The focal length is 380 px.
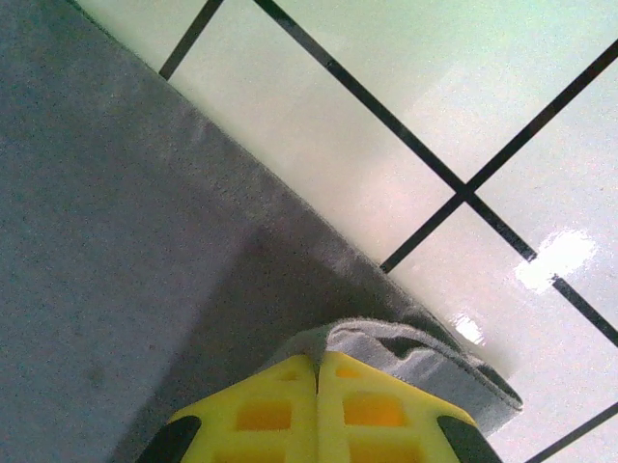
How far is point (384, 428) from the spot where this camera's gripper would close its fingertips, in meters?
0.035

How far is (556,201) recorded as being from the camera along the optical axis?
0.404 feet

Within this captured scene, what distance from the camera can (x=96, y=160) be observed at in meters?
0.136

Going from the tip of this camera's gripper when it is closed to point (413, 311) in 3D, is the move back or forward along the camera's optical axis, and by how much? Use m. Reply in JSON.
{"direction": "forward", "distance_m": 0.040}

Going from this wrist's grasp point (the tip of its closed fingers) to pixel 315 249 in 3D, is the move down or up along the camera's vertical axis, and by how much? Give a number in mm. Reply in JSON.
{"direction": "up", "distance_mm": 30}

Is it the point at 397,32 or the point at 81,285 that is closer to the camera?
the point at 397,32

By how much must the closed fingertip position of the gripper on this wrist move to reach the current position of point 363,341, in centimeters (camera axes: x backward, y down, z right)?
(-3.4, 0.1, 1.6)

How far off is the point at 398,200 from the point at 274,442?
0.091 m

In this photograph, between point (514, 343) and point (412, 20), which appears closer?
point (412, 20)

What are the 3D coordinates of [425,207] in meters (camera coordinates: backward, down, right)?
(-0.129, -0.009, 0.039)

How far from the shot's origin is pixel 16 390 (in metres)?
0.170

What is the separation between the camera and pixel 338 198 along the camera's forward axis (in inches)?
5.16

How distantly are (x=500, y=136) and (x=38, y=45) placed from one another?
0.511ft

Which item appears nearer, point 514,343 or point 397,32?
point 397,32

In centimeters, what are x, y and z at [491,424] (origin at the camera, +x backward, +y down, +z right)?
(-13.7, 6.9, 6.7)

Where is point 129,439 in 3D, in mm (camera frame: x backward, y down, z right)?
(-170, 92, -81)

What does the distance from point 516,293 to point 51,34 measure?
0.595 feet

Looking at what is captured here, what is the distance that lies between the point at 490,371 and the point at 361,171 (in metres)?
0.088

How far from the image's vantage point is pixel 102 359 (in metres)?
0.160

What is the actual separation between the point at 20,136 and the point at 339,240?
12.1cm

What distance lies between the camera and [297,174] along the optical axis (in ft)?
0.427

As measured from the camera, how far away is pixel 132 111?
0.427 ft

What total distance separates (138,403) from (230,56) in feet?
0.479

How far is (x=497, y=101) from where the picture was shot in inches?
4.61

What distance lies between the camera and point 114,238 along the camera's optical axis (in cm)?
14.4
